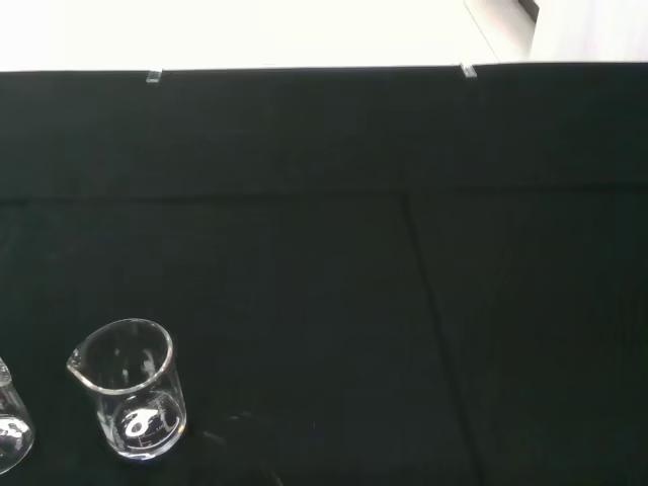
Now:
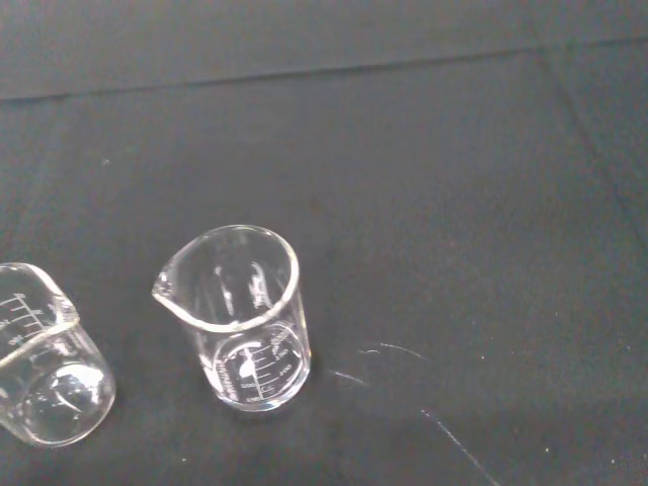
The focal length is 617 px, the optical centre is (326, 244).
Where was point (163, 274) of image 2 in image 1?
[76, 351]
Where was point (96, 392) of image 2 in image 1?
[19, 441]
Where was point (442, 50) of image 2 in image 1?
[331, 187]
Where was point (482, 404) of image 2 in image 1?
[307, 461]
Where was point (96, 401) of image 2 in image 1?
[18, 448]
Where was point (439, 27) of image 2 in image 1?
[332, 169]
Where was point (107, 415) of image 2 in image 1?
[24, 458]
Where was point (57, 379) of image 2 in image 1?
out of view
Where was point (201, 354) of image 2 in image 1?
[99, 412]
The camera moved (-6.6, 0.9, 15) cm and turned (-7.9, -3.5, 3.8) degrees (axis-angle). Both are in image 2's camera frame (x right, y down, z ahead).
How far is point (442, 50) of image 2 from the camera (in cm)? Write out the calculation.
Match in image 1: (331, 187)
Lens distortion: small
With the camera's turn undone = (331, 187) rotated by (7.9, 3.5, -3.8) degrees = (363, 98)
Shift in x = 363 − 442 = -79 px
Pixels from centre = 363 − 326 = 37 px
Depth = (focal length × move right − pixels from centre × move ahead) ÷ shift = (617 × (-6.6) − 37 × 15) ÷ (-79) = (-4072.2 − 555) ÷ (-79) = -4627.2 ÷ (-79) = 58.6 cm
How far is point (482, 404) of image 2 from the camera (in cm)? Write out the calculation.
Match in image 1: (307, 461)
Lens distortion: small
With the camera's turn undone = (307, 461) rotated by (7.9, 3.5, -3.8) degrees = (356, 369)
Shift in x = 356 − 482 = -126 px
Pixels from centre = 356 − 326 = 30 px
Depth = (focal length × move right − pixels from centre × move ahead) ÷ shift = (617 × (-6.6) − 30 × 15) ÷ (-126) = (-4072.2 − 450) ÷ (-126) = -4522.2 ÷ (-126) = 35.9 cm
